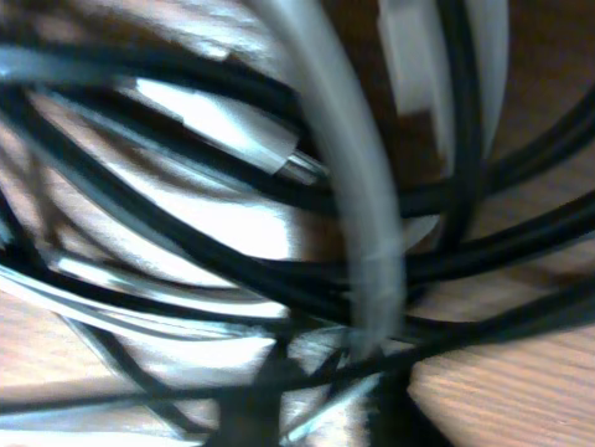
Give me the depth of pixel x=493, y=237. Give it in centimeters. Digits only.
7.4
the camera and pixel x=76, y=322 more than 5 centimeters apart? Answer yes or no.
yes
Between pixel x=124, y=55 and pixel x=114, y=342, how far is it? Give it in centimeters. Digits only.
7.7
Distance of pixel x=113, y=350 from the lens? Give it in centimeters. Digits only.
11.3
